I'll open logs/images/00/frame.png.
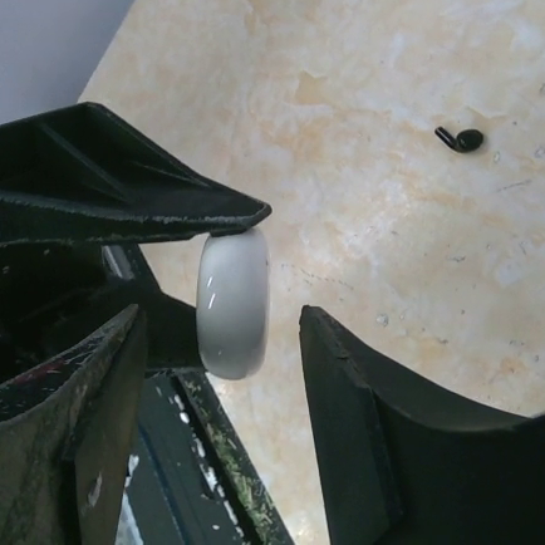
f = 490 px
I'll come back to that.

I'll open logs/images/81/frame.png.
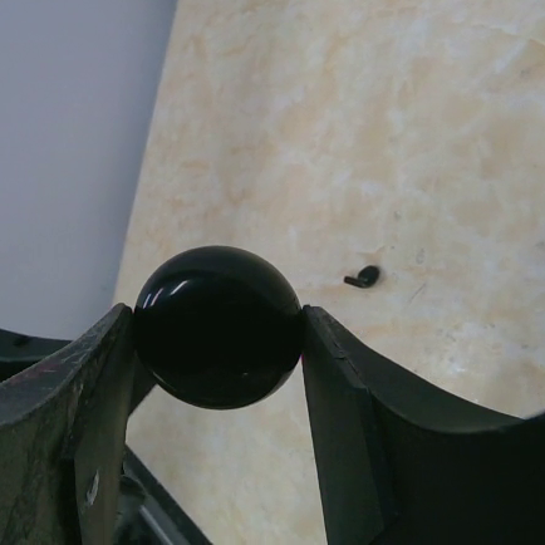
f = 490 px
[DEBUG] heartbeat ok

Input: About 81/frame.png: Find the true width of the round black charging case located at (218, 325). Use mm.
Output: 47
